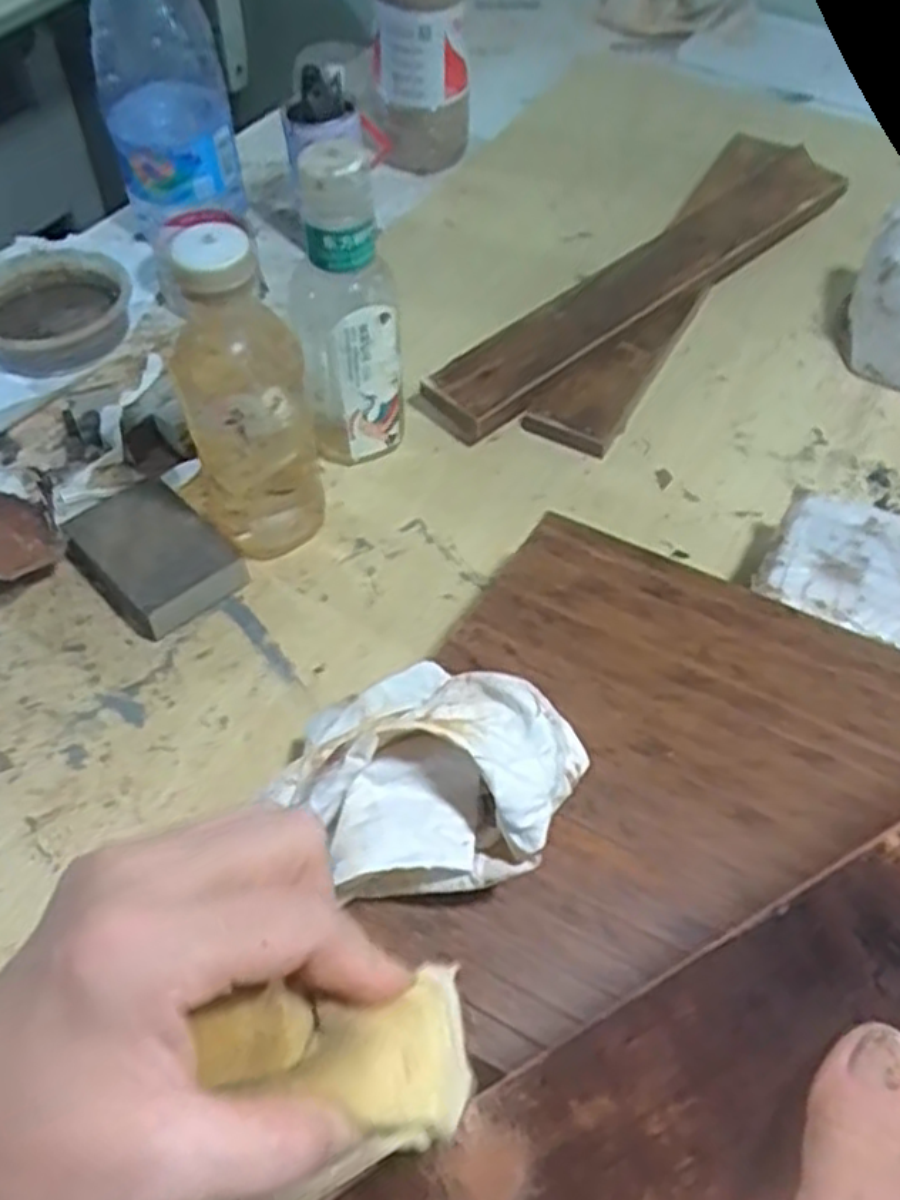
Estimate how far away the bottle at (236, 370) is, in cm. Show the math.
Opposite edges: (210, 221), (264, 559)
Actual size ≈ 19.4 cm
Size in the image = √((264 - 210)² + (559 - 221)²) = 342 px
Focal length ≈ 950 px
Depth = focal length · actual size / size in the image = 950 · 19.4 / 342 = 53.9 cm
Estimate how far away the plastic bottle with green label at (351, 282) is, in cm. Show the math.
Opposite edges: (310, 145), (372, 459)
Actual size ≈ 19.8 cm
Size in the image = √((372 - 310)² + (459 - 145)²) = 320 px
Depth = focal length · actual size / size in the image = 950 · 19.8 / 320 = 58.8 cm
